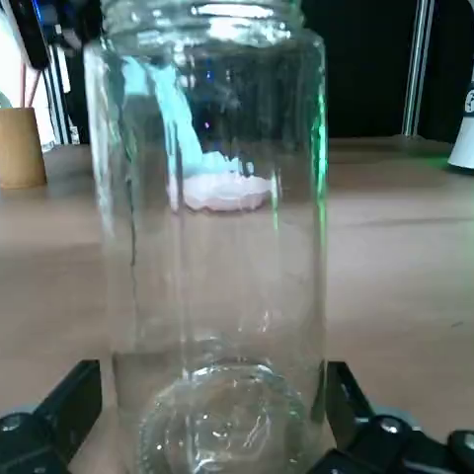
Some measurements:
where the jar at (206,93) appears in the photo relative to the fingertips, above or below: above
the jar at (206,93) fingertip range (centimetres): 10.4
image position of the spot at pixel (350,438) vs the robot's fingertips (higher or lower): lower
